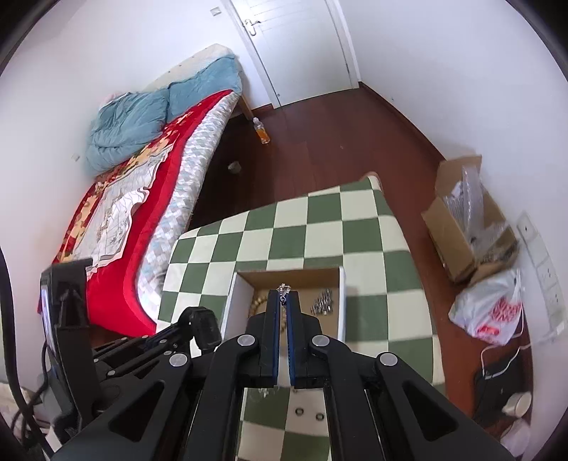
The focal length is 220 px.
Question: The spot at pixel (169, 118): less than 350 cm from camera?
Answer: yes

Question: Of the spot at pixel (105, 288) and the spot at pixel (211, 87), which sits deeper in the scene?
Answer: the spot at pixel (211, 87)

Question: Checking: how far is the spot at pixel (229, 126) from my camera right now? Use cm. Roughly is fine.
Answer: 213 cm

